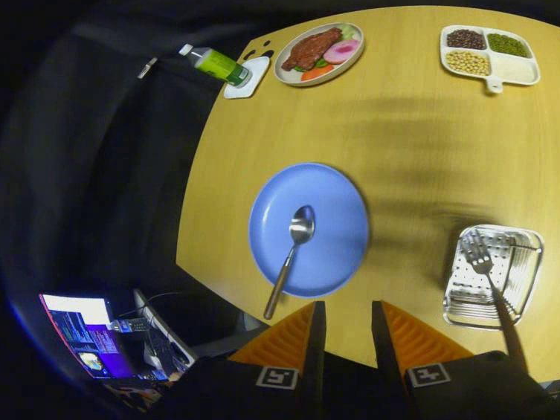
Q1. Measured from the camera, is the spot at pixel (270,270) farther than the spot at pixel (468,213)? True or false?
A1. true

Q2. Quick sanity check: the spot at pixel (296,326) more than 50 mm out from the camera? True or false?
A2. true

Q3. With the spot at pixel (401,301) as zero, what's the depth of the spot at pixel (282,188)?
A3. approx. 133 mm

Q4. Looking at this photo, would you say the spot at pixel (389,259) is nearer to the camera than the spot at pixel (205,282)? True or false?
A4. true

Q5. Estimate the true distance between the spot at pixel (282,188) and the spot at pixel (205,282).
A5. approx. 329 mm

